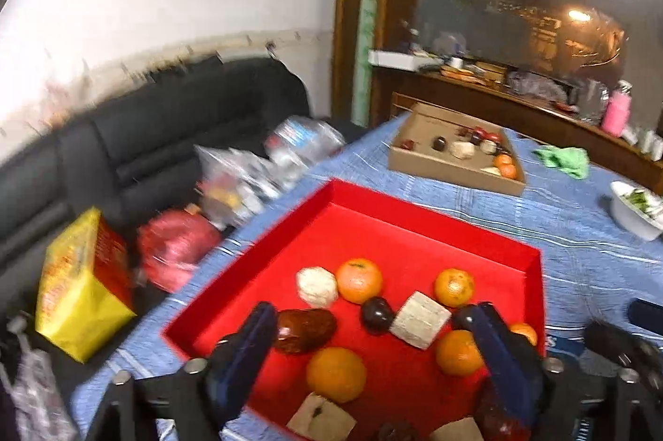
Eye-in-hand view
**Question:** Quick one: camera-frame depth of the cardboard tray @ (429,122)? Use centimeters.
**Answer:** 63.3 cm

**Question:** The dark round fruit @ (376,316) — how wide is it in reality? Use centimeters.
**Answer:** 2.3 cm

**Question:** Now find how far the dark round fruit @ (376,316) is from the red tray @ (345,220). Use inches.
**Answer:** 5.4 in

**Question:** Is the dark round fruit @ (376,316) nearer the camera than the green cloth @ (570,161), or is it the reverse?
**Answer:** The dark round fruit

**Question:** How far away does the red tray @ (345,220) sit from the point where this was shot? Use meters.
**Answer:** 0.305 m

